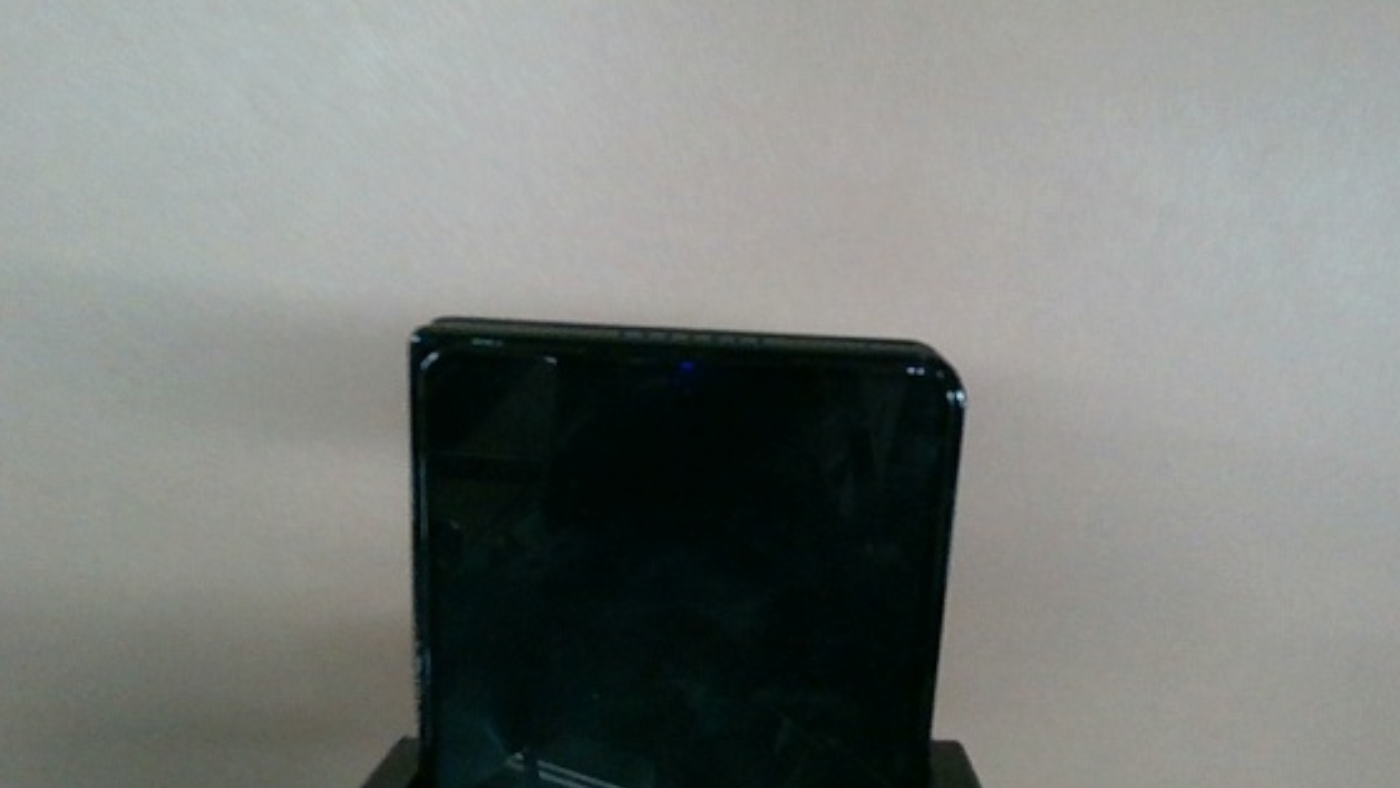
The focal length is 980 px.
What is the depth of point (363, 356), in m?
0.237
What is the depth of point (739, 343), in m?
0.122
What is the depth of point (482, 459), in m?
0.122
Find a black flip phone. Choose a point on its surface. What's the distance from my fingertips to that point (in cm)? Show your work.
Where the fingertips would meet: at (679, 777), depth ≈ 16.4 cm
Black flip phone: at (686, 529), depth ≈ 12.4 cm
Ahead = object depth − fingertip depth = 12.4 − 16.4 = -4.0 cm
Right of the fingertips ≈ 0.3 cm
Down from the fingertips ≈ -4.7 cm
Distance = √(ahead² + right² + down²) = √((-4.0)² + 0.3² + (-4.7)²) = 6.2 cm
